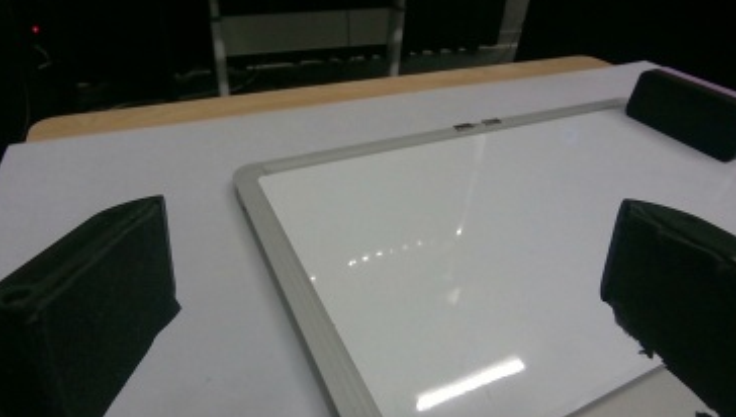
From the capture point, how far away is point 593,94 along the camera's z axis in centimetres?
53.2

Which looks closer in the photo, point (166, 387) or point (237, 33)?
point (166, 387)

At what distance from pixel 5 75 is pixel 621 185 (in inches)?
56.53

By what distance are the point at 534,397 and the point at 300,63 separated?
210.4 cm

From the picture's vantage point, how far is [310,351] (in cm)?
21.2

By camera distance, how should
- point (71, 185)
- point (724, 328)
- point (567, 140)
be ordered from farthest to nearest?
1. point (567, 140)
2. point (71, 185)
3. point (724, 328)

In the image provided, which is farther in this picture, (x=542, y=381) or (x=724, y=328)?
(x=542, y=381)

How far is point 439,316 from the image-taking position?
23.7 centimetres

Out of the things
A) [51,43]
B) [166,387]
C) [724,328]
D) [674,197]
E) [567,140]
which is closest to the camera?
[724,328]

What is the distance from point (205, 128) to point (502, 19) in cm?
257.1

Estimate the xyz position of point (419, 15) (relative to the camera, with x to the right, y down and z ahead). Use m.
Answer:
(0.265, -1.003, 2.257)

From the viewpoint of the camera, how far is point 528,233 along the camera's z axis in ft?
0.979

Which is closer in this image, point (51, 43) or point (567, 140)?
point (567, 140)

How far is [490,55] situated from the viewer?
97.77 inches

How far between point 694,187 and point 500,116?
6.93 inches

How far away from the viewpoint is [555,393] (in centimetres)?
20.8

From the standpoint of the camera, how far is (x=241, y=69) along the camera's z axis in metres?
1.976

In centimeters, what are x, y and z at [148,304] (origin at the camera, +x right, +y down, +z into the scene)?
(-4.0, 1.8, 7.8)

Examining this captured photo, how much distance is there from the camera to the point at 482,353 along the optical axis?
222mm

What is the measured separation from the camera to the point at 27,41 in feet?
3.784

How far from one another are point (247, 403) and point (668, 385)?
198 mm

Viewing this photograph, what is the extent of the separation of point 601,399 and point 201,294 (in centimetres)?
20.9

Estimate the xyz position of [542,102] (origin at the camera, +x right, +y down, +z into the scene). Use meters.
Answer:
(0.195, -0.119, 0.498)
